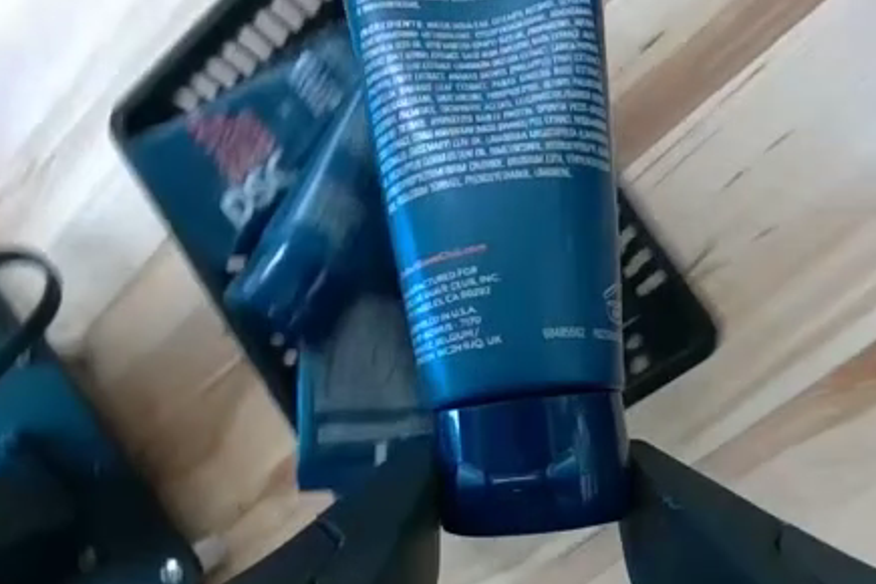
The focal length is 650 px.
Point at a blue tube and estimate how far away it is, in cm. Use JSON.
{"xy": [482, 63], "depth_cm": 9.4}
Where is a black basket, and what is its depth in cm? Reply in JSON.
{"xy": [669, 333], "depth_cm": 17.1}
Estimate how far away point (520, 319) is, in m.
0.092
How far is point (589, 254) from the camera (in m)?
0.094
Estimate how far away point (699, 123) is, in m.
0.207
